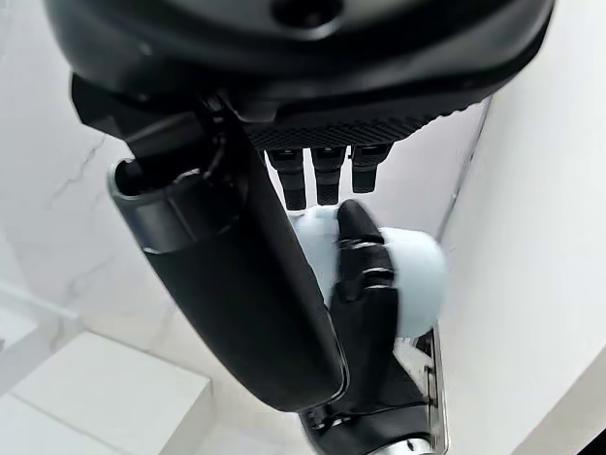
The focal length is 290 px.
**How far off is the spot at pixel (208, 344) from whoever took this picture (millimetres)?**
Estimated at 77 millimetres.

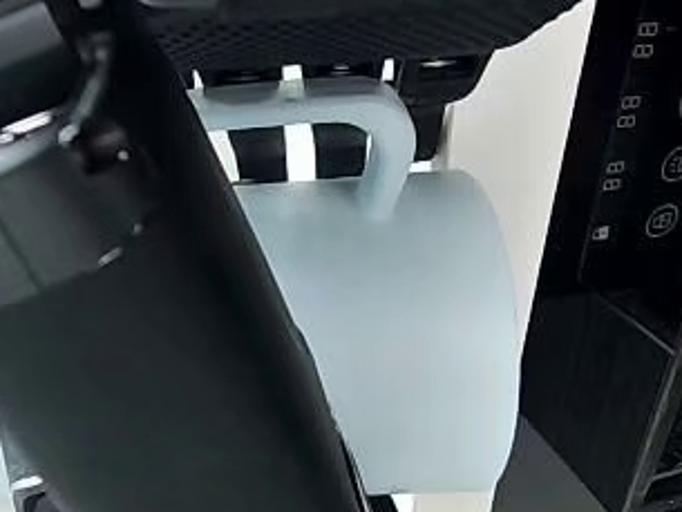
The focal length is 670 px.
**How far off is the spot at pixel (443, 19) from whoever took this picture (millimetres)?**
Estimated at 79 millimetres.

